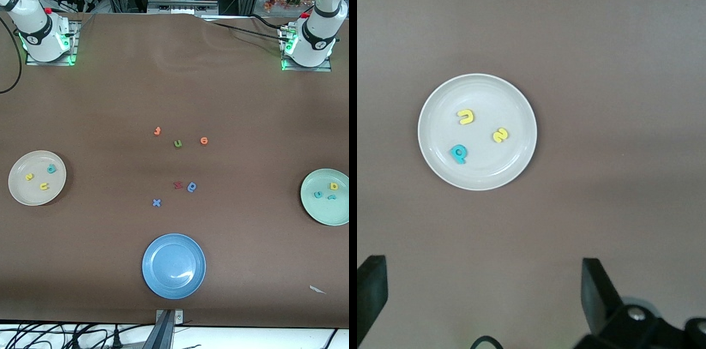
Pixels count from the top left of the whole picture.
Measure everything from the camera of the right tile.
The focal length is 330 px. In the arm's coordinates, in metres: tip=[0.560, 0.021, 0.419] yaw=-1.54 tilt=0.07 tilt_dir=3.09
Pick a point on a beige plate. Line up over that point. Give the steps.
Beige plate: pixel (481, 92)
Spot straight below the gripper: (501, 134)
Gap right in the picture ≈ -0.033 m
Gap up in the picture ≈ 0.072 m
Picture right, in the arm's axes = (cos(yaw), sin(yaw)) = (cos(-1.54), sin(-1.54)) = (0.031, -1.000)
Picture up, in the arm's axes = (-sin(yaw), cos(yaw)) = (1.000, 0.031)
Move = gap right × picture right + gap up × picture up = -0.033 × (0.031, -1.000) + 0.072 × (1.000, 0.031) = (0.071, 0.035) m
New position = tip + move = (0.560, 0.021) + (0.071, 0.035) = (0.631, 0.056) m
Distance to move = √(0.071² + 0.035²) = 0.079 m
Already lined up (within 0.02 m)? 0.079 ≥ 0.02, so no
